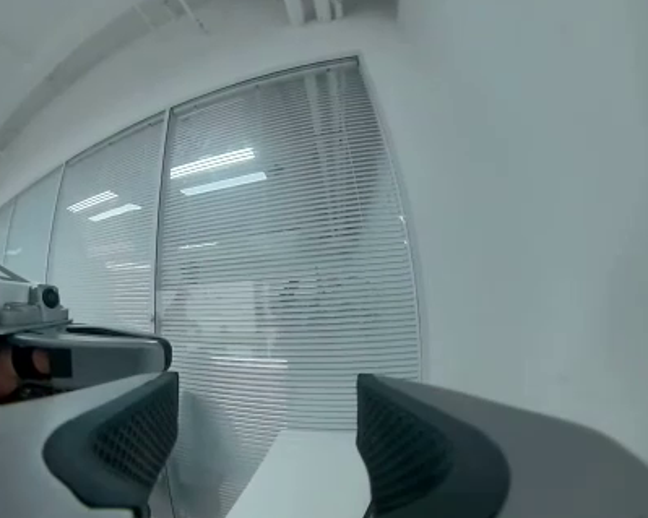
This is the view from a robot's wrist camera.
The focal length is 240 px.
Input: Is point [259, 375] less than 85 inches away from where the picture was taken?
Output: yes
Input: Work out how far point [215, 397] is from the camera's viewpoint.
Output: 34.5 inches
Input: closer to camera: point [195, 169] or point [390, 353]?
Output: point [390, 353]
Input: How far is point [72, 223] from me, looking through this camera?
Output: 42.4 inches
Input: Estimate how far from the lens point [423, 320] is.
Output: 35.5 inches
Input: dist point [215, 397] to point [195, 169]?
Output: 42.2 inches
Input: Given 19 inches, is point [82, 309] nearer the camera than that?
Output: no
